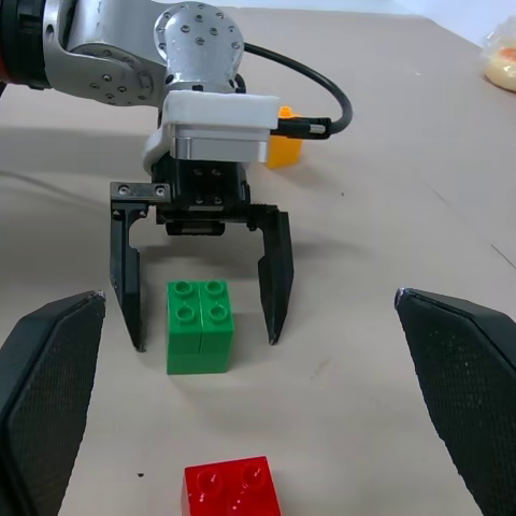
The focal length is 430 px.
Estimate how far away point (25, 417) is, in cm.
6.1
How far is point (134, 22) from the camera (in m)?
0.23
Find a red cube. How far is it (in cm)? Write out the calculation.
Position in the image: (233, 488)
Endpoints: (183, 486), (273, 486)
Apparent size = 273 - 183 = 90 px
Real size ≈ 3.3 cm
Depth = focal length · real size / apparent size = 430 · 3.3 / 90 = 15.8 cm
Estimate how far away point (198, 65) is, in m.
0.21
